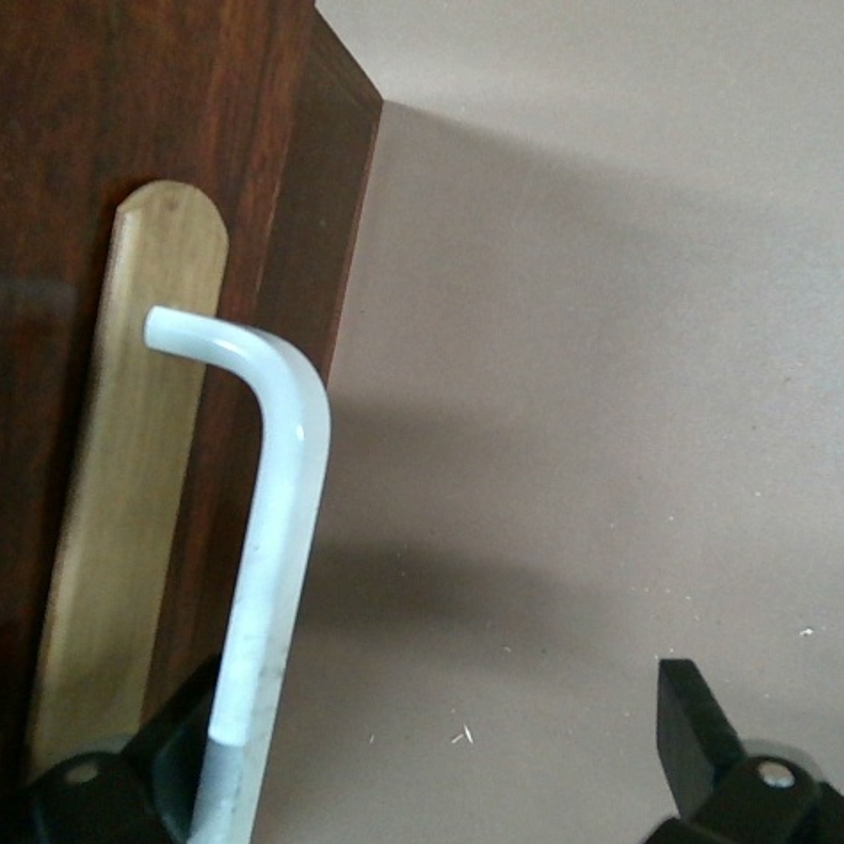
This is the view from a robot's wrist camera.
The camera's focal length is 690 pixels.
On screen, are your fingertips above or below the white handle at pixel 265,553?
below

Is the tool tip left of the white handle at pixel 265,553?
no

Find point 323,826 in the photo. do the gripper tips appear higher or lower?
higher

